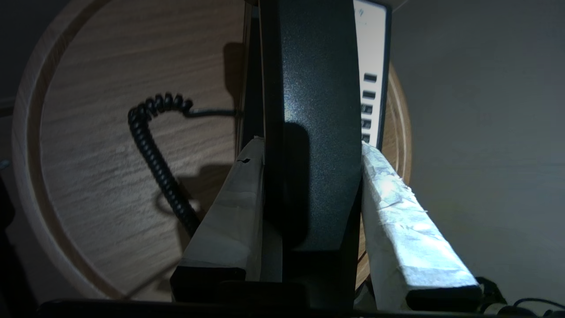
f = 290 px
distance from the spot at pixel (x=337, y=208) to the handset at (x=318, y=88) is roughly 40 millimeters
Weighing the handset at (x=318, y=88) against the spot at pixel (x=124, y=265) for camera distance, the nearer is the handset at (x=318, y=88).
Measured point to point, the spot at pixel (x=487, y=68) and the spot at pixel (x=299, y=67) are 727 millimeters apart.
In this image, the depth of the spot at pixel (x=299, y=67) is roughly 91 millimeters.
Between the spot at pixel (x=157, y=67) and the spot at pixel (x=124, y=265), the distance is 192 millimeters.
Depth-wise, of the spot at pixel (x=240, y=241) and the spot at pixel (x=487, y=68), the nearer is the spot at pixel (x=240, y=241).
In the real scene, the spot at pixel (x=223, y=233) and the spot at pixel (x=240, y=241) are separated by 5 millimeters, point to point.
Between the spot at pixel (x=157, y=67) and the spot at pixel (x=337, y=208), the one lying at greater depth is the spot at pixel (x=157, y=67).
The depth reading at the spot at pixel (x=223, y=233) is 68 millimeters.
